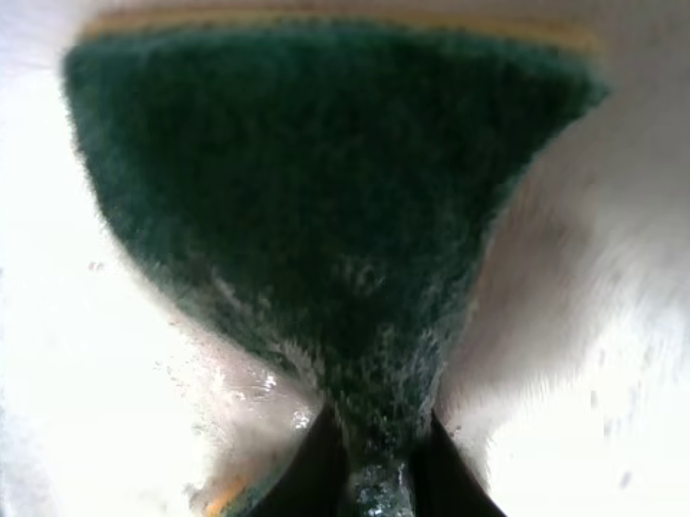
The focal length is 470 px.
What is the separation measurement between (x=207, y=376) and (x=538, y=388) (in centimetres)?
6.3

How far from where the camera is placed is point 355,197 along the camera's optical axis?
0.07 m

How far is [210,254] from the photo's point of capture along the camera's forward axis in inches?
2.94

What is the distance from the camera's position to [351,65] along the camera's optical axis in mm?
62

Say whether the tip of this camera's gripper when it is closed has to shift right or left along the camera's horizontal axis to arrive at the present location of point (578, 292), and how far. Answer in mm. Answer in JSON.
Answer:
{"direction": "right", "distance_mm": 34}

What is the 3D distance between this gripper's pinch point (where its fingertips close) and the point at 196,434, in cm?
3.5

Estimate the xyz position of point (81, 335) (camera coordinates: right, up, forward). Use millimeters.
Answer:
(-47, -14, 87)

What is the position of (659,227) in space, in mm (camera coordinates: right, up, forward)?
(51, 5, 72)

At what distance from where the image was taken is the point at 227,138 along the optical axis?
67 millimetres

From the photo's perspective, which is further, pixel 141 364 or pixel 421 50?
pixel 141 364

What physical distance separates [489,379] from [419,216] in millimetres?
38

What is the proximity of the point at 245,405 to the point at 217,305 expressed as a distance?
22mm

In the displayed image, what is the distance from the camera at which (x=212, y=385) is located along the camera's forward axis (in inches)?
3.44

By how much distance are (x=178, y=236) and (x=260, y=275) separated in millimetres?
14

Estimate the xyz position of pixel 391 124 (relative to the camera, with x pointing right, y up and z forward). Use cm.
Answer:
(0.7, 1.9, 6.5)

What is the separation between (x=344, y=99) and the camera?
6.4 centimetres

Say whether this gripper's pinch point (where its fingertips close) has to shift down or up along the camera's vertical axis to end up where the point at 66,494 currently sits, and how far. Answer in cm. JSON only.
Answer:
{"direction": "down", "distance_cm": 1.9}

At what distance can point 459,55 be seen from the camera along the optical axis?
6.1cm

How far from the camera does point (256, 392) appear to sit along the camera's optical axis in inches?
3.40

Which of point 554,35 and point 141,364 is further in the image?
point 141,364

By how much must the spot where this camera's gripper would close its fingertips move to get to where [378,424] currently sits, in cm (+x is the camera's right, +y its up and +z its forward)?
(0.0, 0.7, -2.0)

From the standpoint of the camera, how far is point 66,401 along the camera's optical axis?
0.10 metres

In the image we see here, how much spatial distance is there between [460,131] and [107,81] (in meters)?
0.05

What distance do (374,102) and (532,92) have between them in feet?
0.07
